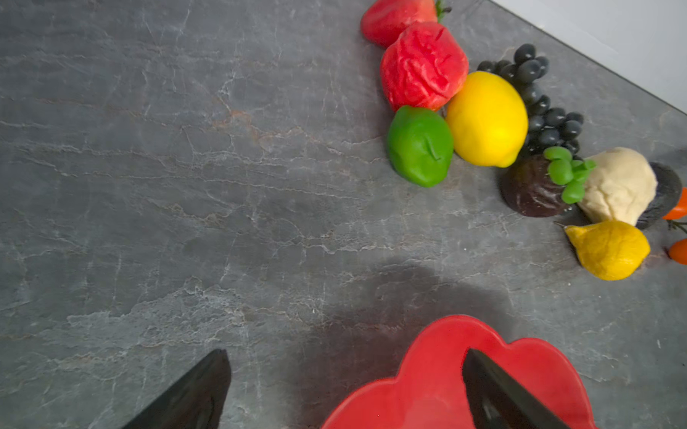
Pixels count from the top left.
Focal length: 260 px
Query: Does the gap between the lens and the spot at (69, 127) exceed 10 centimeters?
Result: yes
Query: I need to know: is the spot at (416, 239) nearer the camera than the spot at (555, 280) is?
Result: yes
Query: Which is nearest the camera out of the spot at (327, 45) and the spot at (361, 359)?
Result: spot at (361, 359)
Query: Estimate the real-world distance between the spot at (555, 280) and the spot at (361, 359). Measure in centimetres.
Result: 23.0
